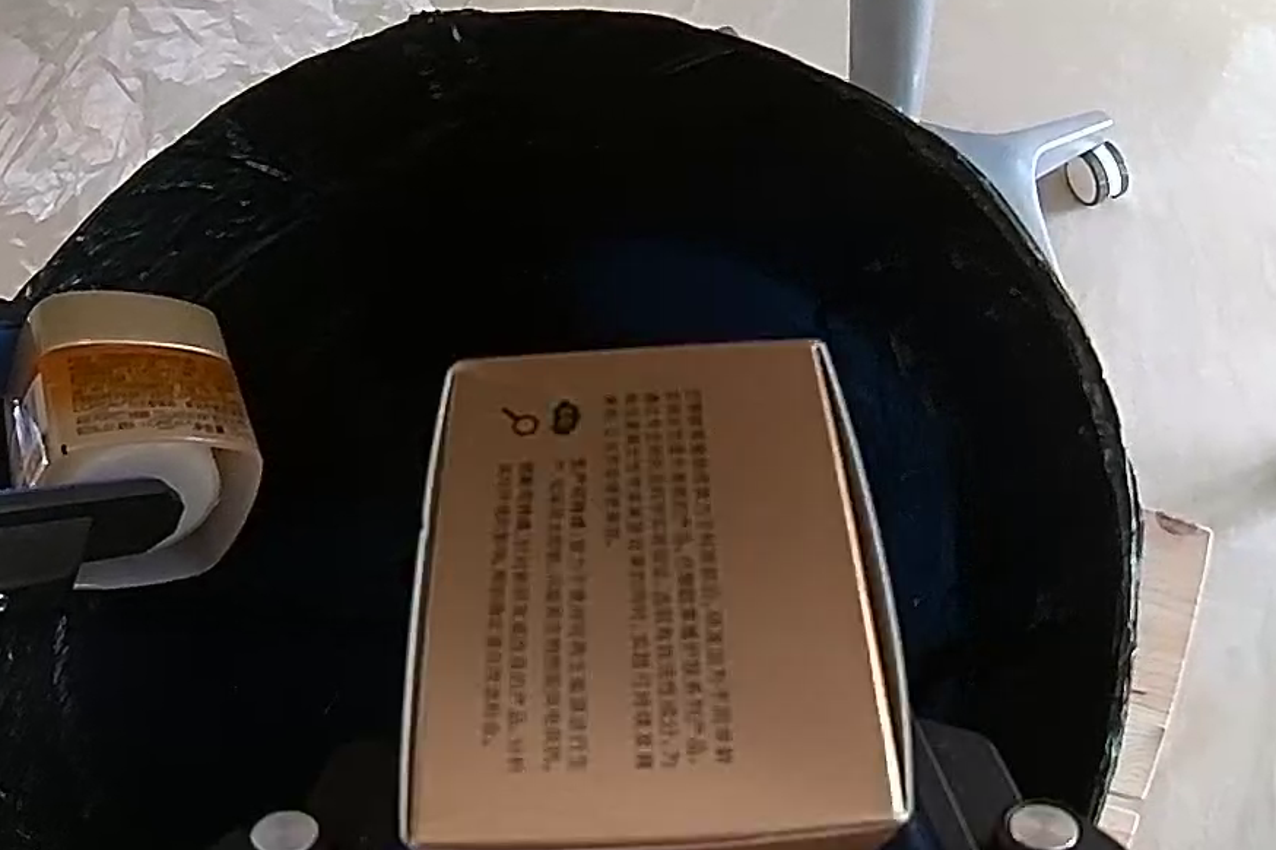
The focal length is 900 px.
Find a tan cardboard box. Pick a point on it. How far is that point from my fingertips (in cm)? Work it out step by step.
Where the fingertips would meet: pixel (677, 697), depth ≈ 12.9 cm
Tan cardboard box: pixel (651, 603), depth ≈ 8.0 cm
Ahead = object depth - fingertip depth = 8.0 - 12.9 = -4.9 cm
Right of the fingertips ≈ -0.3 cm
Down from the fingertips ≈ -2.3 cm
Straight-line distance = √(ahead² + right² + down²) = √((-4.9)² + (-0.3)² + (-2.3)²) = 5.4 cm
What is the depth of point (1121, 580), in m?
0.12
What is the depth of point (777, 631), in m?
0.08
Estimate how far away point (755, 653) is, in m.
0.08
